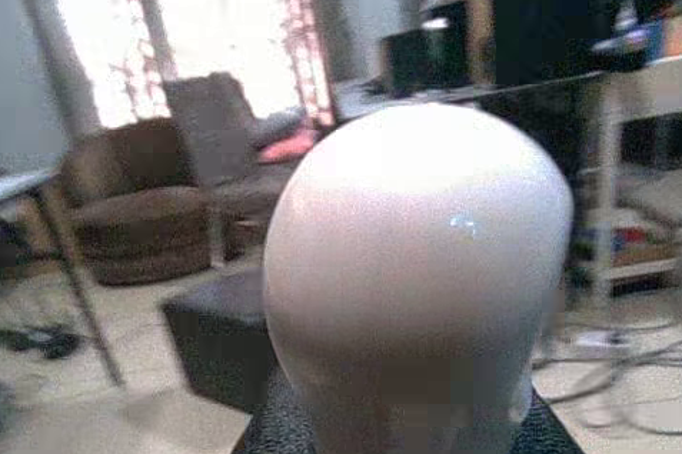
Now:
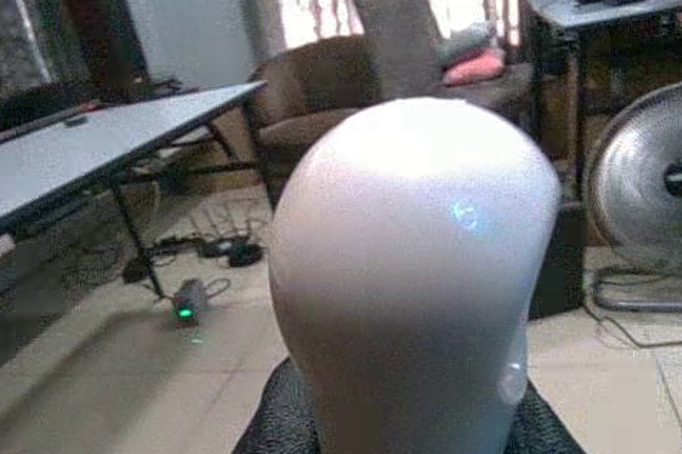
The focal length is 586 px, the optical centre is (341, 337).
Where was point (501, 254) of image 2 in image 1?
moved
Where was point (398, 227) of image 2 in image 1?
moved
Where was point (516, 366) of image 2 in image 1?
moved
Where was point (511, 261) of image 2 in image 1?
moved
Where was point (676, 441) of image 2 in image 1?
out of view
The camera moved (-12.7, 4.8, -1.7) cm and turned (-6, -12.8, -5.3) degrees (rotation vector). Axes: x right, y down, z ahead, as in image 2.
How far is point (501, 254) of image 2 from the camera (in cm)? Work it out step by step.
In image 1: it moved, so can't triangulate
Depth by eye ≈ 5.7 cm
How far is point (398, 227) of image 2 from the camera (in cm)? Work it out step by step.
In image 1: it moved, so can't triangulate
Depth by eye ≈ 5.6 cm
